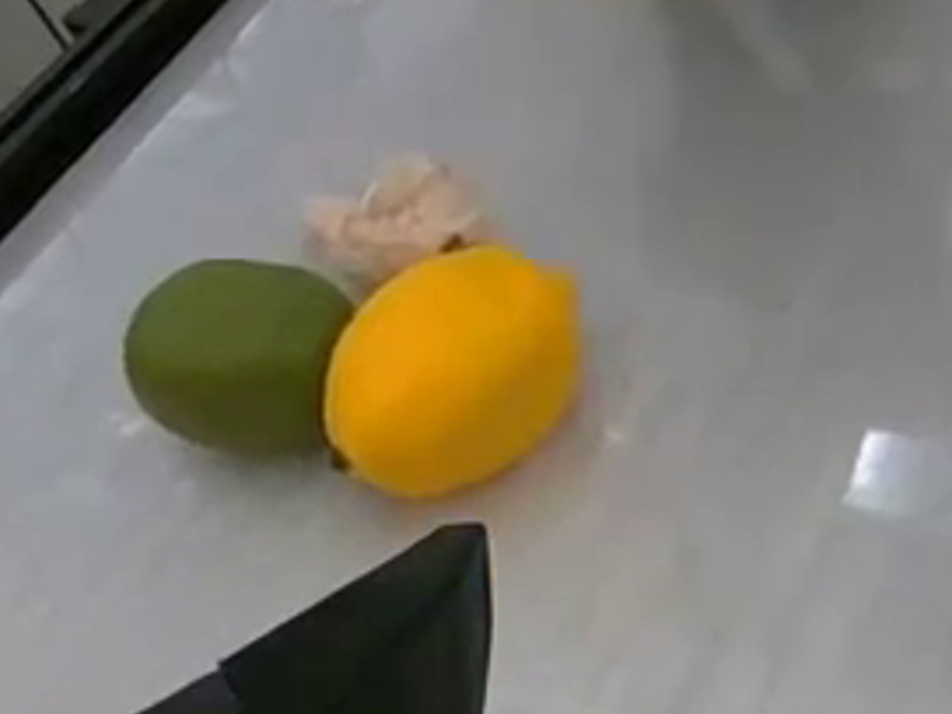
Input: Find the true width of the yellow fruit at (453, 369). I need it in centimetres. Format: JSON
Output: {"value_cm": 5.7}
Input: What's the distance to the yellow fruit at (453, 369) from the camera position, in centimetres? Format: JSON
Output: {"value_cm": 25.8}
